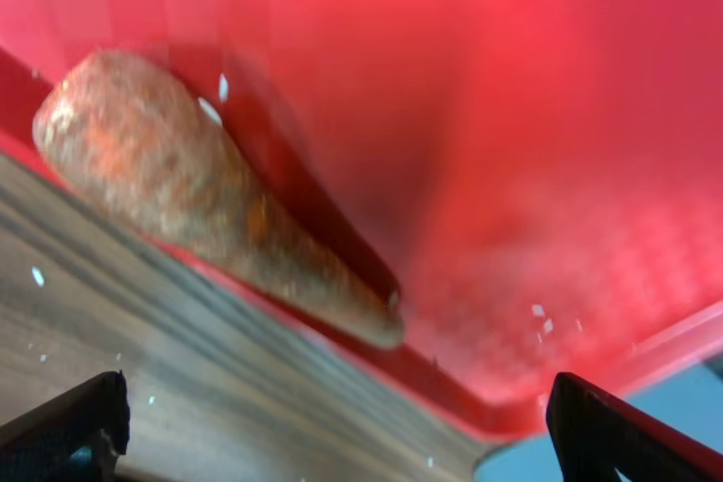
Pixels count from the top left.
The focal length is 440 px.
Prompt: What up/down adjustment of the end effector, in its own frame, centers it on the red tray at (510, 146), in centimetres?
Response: For the arm to point straight at the red tray at (510, 146), its up/down shift in the gripper's own frame is 3.7 centimetres up.

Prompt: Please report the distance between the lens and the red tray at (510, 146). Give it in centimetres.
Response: The distance between the lens and the red tray at (510, 146) is 14.6 centimetres.

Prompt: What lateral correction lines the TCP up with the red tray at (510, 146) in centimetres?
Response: Relative to the jaws, the side-to-side position of the red tray at (510, 146) is 5.8 centimetres right.

